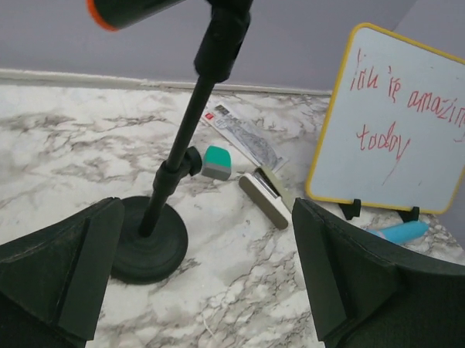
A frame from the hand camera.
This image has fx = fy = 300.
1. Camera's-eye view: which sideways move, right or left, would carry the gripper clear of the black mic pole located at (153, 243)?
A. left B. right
B
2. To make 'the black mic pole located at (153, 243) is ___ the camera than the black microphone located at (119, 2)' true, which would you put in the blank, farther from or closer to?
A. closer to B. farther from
B
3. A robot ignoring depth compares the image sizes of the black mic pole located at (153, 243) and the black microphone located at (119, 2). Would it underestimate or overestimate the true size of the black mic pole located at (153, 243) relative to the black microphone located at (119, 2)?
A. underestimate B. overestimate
A
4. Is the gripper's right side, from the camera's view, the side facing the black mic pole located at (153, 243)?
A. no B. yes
A
